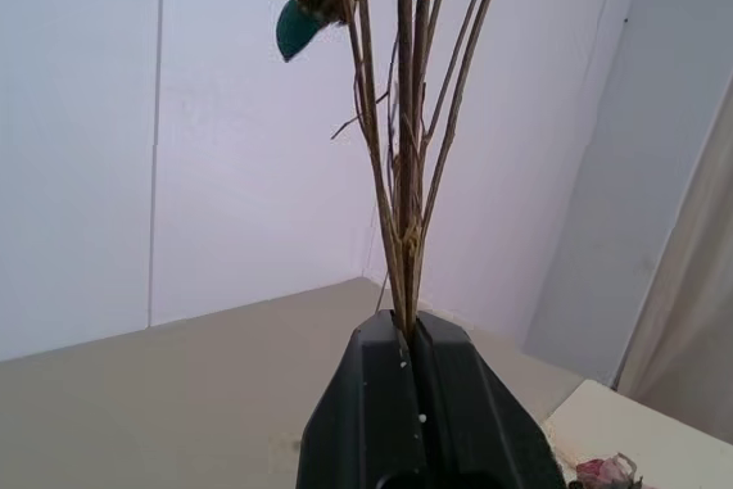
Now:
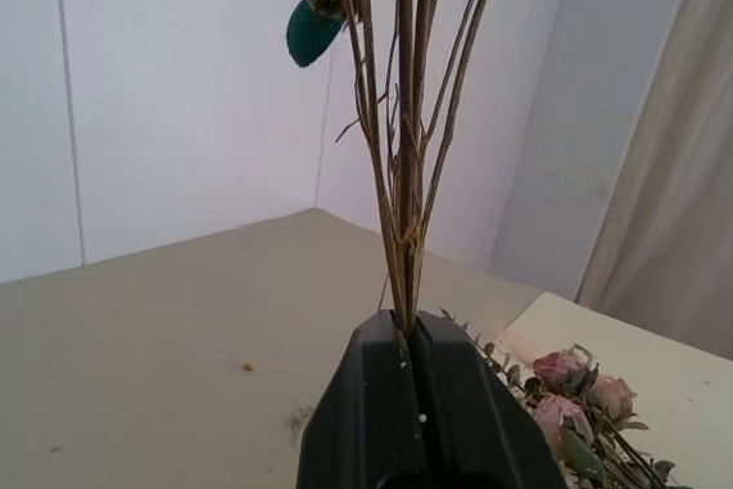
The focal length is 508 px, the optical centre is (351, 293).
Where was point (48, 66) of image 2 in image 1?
[140, 152]
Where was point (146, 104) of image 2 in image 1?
[219, 184]
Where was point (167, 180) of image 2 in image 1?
[230, 250]
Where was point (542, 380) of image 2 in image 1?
[585, 486]
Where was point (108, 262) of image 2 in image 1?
[170, 325]
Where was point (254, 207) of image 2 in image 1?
[306, 275]
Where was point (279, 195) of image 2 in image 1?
[329, 264]
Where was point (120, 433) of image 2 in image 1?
out of view
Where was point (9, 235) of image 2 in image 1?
[88, 299]
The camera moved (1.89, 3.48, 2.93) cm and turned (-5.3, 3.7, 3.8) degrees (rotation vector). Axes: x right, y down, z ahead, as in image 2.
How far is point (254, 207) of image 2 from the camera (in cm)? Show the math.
In image 1: (306, 275)
Lens distortion: small
With the camera's turn undone = (306, 275) rotated by (5.3, -3.7, -3.8) degrees = (270, 232)
Disparity in y = 232 - 207 = 25 px
Pixels from centre = 232 - 293 = -61 px
Depth = (focal length * move down - pixels from centre * move ahead) / disparity = (508 * 3.48 - (-61) * 2.93) / 25 = (1767.84 - (-178.73)) / 25 = 1946.57 / 25 = 77.9 cm
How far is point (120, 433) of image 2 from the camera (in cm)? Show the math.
In image 1: out of view, so can't triangulate
Depth by eye ≈ 35.0 cm
